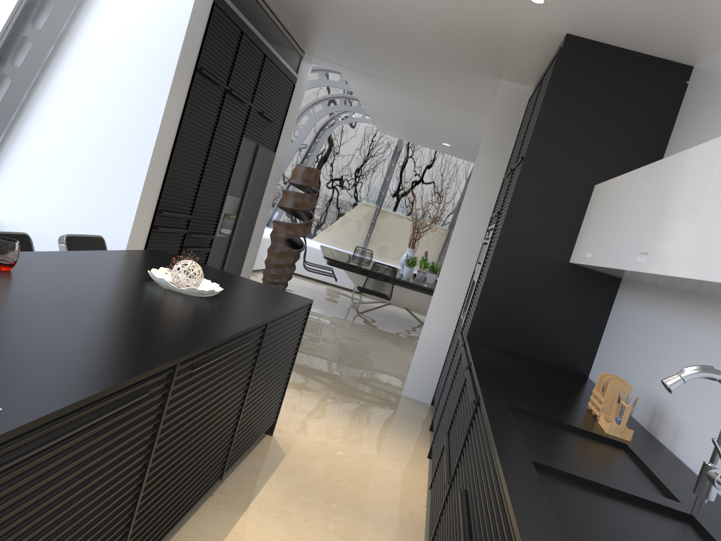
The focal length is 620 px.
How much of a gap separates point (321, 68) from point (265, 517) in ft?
22.8

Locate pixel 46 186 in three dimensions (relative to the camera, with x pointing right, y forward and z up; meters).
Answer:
(-2.20, 4.38, 0.59)

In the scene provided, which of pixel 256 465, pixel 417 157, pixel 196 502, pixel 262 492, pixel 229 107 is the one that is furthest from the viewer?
pixel 417 157

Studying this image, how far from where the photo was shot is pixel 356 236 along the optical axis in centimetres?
1247

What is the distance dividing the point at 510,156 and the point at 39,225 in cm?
376

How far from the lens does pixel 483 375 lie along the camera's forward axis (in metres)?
2.95

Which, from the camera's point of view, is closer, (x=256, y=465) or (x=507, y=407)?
(x=507, y=407)

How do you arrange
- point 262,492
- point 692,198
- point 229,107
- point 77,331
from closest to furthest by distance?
point 77,331 < point 692,198 < point 262,492 < point 229,107

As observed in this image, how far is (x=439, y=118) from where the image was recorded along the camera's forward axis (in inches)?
310

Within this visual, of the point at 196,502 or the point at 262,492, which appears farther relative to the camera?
the point at 262,492

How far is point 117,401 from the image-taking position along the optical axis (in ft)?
4.93

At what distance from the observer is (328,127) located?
460 inches

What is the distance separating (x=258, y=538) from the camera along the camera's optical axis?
8.51ft

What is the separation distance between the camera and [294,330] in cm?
344

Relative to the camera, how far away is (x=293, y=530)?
9.00 ft

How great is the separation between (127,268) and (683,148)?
10.2ft

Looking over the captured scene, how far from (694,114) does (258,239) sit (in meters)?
4.69

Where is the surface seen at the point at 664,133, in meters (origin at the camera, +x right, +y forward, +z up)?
(1.90, 3.90, 0.86)

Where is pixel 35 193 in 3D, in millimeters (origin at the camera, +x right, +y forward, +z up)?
(-2289, 4398, 543)

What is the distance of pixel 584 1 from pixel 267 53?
3044mm

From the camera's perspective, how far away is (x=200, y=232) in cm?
542

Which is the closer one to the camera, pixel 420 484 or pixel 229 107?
pixel 420 484

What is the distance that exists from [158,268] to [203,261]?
2581 mm
